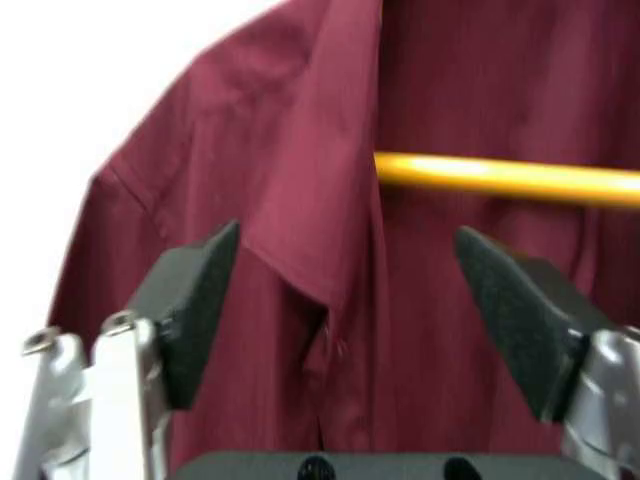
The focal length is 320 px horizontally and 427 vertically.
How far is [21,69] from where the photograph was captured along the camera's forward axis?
14.21 inches

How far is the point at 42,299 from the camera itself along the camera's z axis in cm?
39.8

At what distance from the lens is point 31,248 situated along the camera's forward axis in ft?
1.273

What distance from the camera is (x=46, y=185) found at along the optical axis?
15.28 inches

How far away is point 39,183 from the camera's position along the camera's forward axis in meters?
0.384

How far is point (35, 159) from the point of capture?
1.242ft

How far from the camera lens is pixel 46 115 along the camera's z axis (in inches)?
14.84
